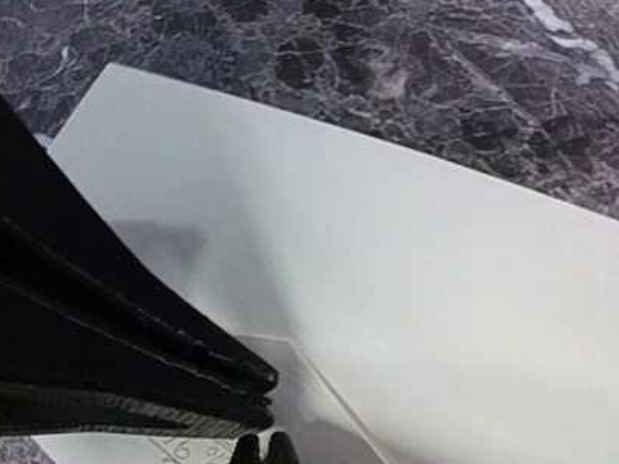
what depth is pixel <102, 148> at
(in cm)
I'd estimate 15.5 centimetres.
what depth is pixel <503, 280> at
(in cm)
I'd estimate 10.1 centimetres.
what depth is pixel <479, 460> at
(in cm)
I'd estimate 8.9 centimetres.
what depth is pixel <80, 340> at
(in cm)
I'd estimate 7.1 centimetres.
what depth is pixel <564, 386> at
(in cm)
I'd estimate 8.9 centimetres.
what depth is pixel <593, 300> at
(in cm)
I'd estimate 9.4 centimetres.
